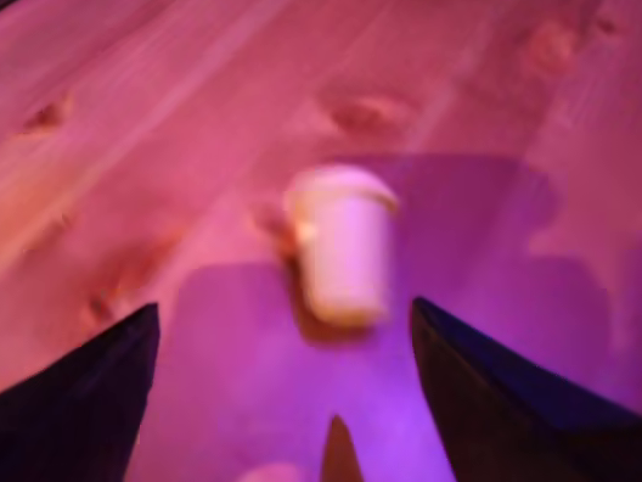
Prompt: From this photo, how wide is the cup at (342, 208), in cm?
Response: about 3 centimeters

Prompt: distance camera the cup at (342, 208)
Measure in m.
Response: about 0.18 meters

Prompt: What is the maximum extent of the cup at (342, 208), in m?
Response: about 0.05 meters

